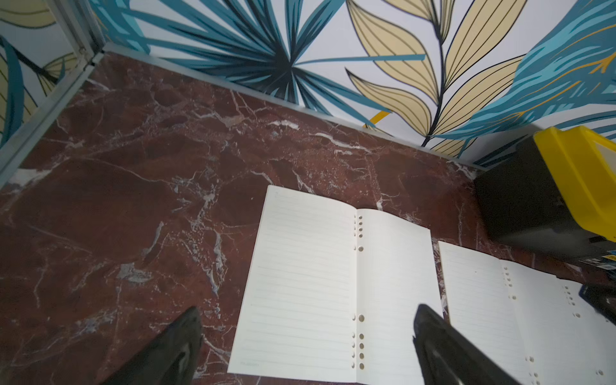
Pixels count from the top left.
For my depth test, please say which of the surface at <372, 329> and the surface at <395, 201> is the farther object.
the surface at <395, 201>
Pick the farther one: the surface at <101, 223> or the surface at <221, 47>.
the surface at <221, 47>
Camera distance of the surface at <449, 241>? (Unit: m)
0.400 m
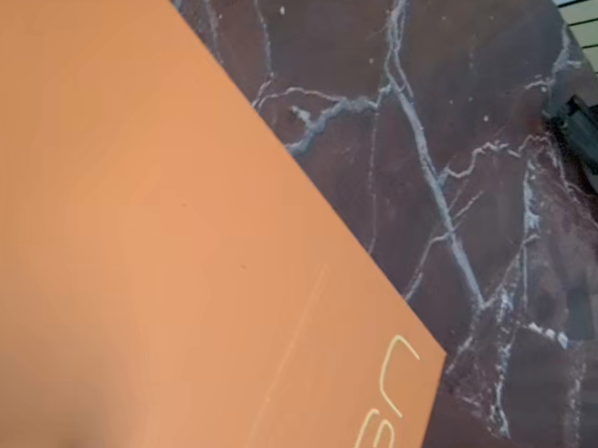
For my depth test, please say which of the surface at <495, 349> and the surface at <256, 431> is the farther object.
the surface at <495, 349>
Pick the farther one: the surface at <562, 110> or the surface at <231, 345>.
the surface at <562, 110>
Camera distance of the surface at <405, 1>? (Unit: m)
0.245 m
